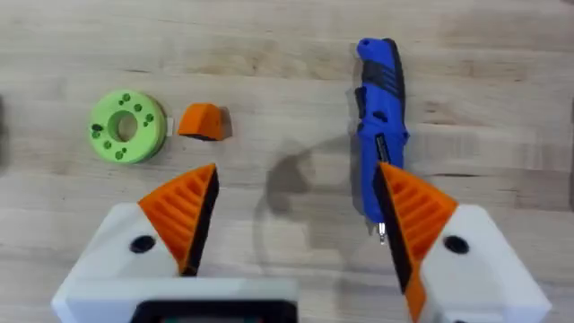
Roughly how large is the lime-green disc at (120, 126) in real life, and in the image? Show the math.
Actual size ≈ 8.9 cm
Endpoints: (89, 126), (166, 126)
Size in pixels = 166 - 89 = 77 px
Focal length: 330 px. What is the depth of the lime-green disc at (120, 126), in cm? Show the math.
Depth = focal length · actual size / size in pixels = 330 · 8.9 / 77 = 38.1 cm
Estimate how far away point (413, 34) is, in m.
0.39
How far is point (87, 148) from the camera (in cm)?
41.3
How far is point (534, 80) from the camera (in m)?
0.38
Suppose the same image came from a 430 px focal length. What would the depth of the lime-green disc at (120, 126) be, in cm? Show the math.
Depth = focal length · actual size / size in pixels = 430 · 8.9 / 77 = 49.7 cm
